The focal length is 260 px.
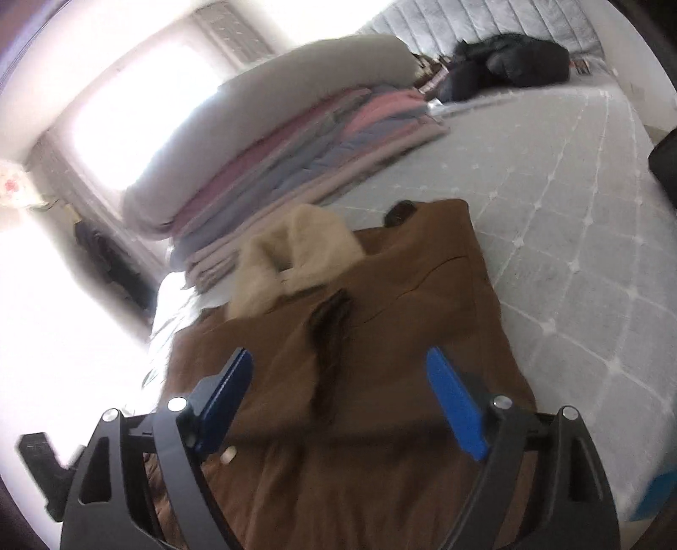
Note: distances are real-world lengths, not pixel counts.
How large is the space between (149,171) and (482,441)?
768mm

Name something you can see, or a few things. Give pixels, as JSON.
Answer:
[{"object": "black garment", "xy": [508, 59]}, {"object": "cream fleecy collar", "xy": [296, 250]}, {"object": "pale grey quilted bed", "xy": [571, 237]}, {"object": "grey pillow", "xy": [296, 89]}, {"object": "large brown fabric coat", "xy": [381, 339]}]

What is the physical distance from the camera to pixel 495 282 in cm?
20.9

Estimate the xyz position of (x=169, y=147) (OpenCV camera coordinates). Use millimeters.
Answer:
(-423, -336, 476)

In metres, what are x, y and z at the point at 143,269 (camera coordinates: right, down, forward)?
(-1.932, -0.131, 2.012)

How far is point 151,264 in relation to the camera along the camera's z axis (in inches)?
82.00

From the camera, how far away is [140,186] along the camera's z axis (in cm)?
50.3

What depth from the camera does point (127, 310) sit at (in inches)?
71.83

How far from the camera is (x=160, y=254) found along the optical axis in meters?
2.17

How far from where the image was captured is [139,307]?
194.9 cm

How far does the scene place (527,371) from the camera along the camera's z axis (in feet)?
0.47

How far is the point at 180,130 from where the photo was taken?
18.17 inches

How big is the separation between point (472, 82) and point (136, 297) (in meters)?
2.89

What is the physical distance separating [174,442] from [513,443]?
94 mm
